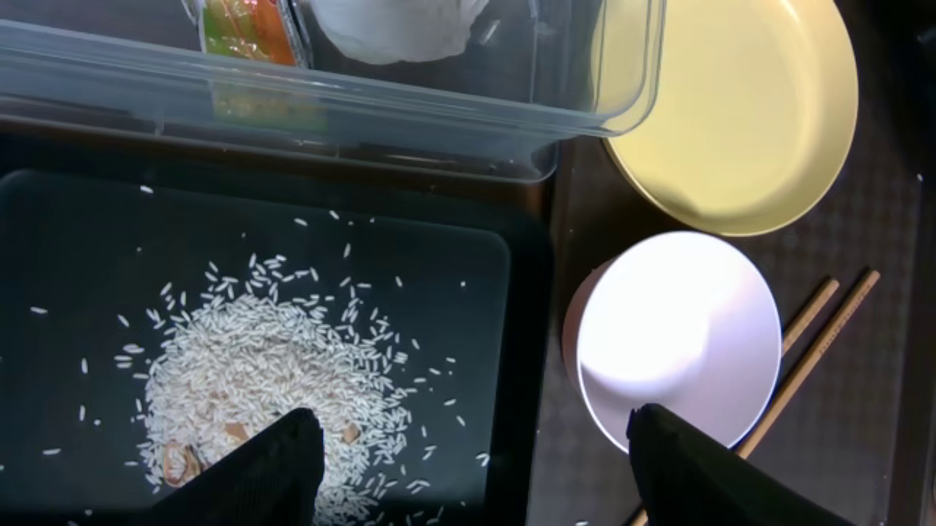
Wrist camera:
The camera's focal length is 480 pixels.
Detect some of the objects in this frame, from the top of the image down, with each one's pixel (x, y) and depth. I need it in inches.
1. clear plastic container: [530, 76]; 10.7 in
2. yellow plate: [752, 120]; 12.0 in
3. black tray: [92, 247]; 8.7 in
4. white bowl: [685, 323]; 11.2 in

